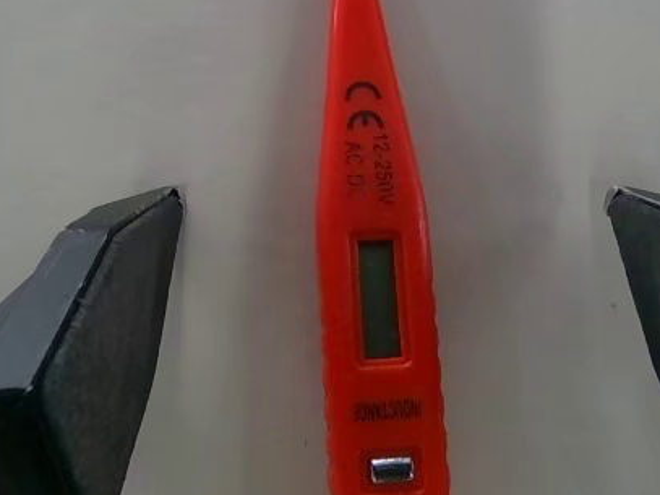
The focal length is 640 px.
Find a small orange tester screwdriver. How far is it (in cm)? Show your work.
Pixel: (377, 275)
Endpoints: (319, 203), (424, 198)
Size in the image = sqrt((424 - 319)**2 + (203 - 198)**2) = 105 px
Real size ~ 1.6 cm
Distance from the camera = focal length * real size / size in the image = 640 * 1.6 / 105 = 9.8 cm
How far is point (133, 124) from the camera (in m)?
0.105
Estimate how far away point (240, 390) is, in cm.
10.1
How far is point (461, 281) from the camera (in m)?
0.105
